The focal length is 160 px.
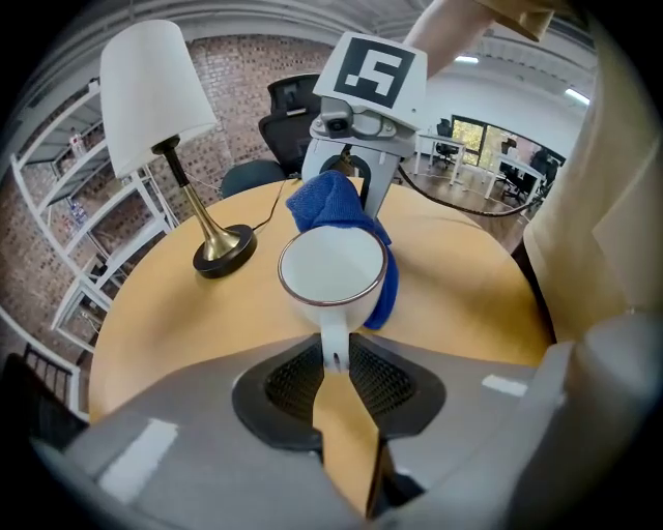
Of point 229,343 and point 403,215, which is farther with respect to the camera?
point 403,215

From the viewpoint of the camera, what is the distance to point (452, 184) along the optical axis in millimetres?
2408

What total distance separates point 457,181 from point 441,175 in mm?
356

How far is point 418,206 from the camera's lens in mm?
317

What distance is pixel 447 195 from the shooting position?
213.5 cm

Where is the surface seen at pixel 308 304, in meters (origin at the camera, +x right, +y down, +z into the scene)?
(-0.018, 0.031, 0.105)

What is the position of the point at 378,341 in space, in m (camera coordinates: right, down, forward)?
(0.028, 0.052, 0.092)

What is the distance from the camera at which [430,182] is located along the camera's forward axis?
246.3cm

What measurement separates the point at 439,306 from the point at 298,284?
0.171m

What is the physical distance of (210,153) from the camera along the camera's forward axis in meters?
1.294

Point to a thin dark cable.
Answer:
(453, 206)

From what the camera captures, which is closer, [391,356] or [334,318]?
[391,356]

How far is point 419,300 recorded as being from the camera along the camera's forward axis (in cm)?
17.8

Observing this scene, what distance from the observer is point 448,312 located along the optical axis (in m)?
0.162

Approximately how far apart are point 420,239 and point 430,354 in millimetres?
225

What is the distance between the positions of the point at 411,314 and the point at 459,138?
4.717 metres

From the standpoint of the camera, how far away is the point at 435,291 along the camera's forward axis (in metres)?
0.182

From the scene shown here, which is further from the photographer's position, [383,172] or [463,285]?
[463,285]
